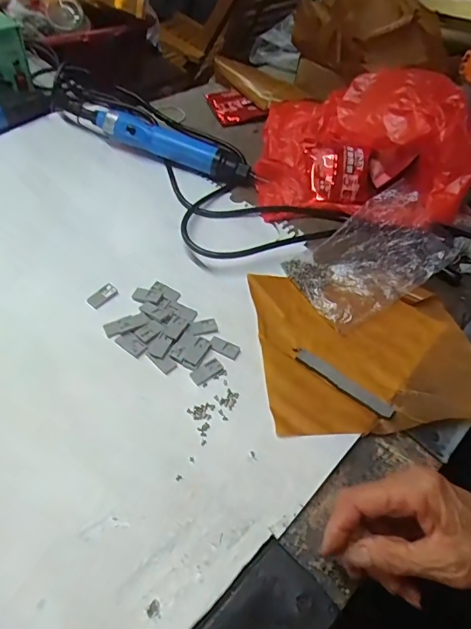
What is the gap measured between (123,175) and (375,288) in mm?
345

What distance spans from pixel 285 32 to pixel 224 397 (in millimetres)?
805

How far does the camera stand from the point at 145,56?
3.426 feet

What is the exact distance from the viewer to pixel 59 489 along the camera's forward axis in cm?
30.4

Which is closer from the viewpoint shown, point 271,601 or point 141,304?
point 271,601

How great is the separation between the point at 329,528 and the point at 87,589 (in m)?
0.155

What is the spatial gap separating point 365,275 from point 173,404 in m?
0.239

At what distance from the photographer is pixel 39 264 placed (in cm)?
43.9

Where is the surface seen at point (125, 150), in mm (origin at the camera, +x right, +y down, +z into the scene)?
(-148, -221, 583)

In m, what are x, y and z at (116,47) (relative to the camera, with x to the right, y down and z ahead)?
(-0.263, -0.589, 0.953)

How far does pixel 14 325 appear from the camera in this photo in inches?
15.54

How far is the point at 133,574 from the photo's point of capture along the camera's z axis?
27.8 cm

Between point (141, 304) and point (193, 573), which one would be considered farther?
point (141, 304)

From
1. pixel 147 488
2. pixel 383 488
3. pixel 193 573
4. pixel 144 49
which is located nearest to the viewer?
pixel 383 488

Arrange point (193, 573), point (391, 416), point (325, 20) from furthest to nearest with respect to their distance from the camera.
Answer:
point (325, 20) > point (391, 416) > point (193, 573)

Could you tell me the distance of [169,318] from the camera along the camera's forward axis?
404mm

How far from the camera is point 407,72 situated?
53.5 centimetres

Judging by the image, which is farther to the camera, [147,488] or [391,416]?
[391,416]

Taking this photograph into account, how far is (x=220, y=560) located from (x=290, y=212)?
37.9 centimetres

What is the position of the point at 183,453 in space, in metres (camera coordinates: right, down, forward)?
(-0.039, 0.105, 0.329)

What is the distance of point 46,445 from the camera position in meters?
0.324

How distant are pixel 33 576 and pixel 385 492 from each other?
0.223 meters

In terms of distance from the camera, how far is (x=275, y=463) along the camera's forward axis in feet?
1.073
